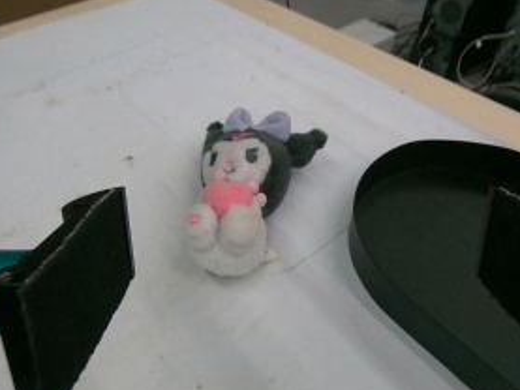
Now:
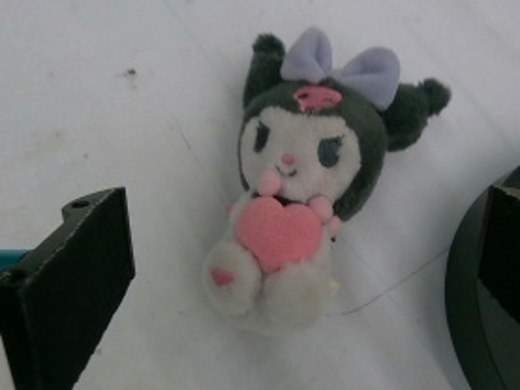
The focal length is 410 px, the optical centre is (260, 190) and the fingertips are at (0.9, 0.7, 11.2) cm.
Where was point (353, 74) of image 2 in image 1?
[264, 125]
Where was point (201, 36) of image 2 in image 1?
[174, 135]
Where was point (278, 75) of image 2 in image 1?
[221, 133]
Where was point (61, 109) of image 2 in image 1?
[82, 182]
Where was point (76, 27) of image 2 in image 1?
[92, 138]
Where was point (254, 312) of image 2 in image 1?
[216, 243]
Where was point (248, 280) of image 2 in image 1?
[210, 219]
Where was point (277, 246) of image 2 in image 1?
[226, 197]
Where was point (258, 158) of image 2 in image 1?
[211, 168]
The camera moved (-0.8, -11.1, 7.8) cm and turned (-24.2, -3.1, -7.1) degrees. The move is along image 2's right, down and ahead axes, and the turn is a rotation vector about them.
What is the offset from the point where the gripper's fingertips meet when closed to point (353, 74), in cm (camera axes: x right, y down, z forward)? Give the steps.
Match in image 1: (264, 125)
Lens distortion: small
Corrected for the turn = (264, 125) rotated by (24.2, 3.1, 7.1) degrees = (311, -76)
Parallax in y = -76 - 74 = -150 px
Pixels from centre = -76 - 190 = -266 px
Depth = (focal length × move down - pixels from centre × move ahead) / parallax = (410 × (-11.1) - (-266) × 7.8) / (-150) = (-4551 - (-2074.8)) / (-150) = -2476.2 / (-150) = 16.5 cm
Right of the camera = (x - centre x) × depth / focal length = (353 - 260) × 16.5 / 410 = 3.7 cm
Down from the camera = (y - centre y) × depth / focal length = (74 - 190) × 16.5 / 410 = -4.7 cm
From the fingertips = (right, down, depth) - fingertips = (3.7, -4.7, 16.5) - (0.9, 0.7, 11.2) = (2.8, -5.4, 5.3) cm
If I closed now, would that point be between the fingertips? no
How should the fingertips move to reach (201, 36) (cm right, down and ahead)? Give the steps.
Match in image 1: (174, 135)
Lens distortion: small
Corrected for the turn = (174, 135) rotated by (24.2, 3.1, 7.1) degrees = (205, -74)
Parallax in y = -74 - 36 = -110 px
Pixels from centre = -74 - 190 = -264 px
Depth = (focal length × move down - pixels from centre × move ahead) / parallax = (410 × (-11.1) - (-264) × 7.8) / (-110) = (-4551 - (-2059.2)) / (-110) = -2491.8 / (-110) = 22.7 cm
Right of the camera = (x - centre x) × depth / focal length = (201 - 260) × 22.7 / 410 = -3.3 cm
Down from the camera = (y - centre y) × depth / focal length = (36 - 190) × 22.7 / 410 = -8.5 cm
From the fingertips = (right, down, depth) - fingertips = (-3.3, -8.5, 22.7) - (0.9, 0.7, 11.2) = (-4.2, -9.2, 11.5) cm
If I closed now, would that point be between the fingertips? no
